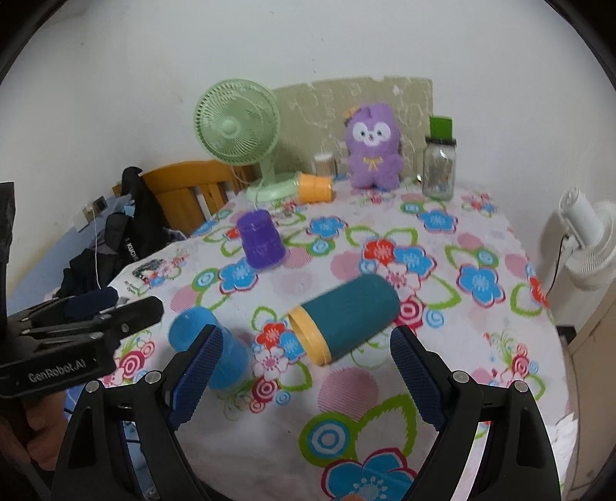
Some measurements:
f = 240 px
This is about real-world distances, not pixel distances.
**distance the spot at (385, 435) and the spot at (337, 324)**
Roughly 117 millimetres in a straight line.

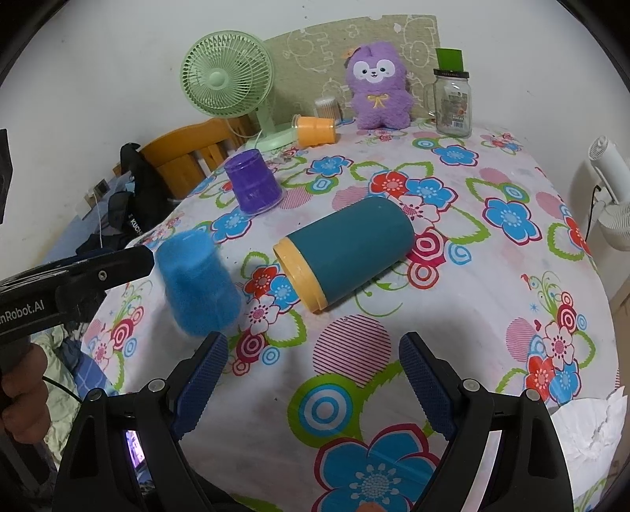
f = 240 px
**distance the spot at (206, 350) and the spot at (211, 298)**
Roughly 90 millimetres in a straight line.

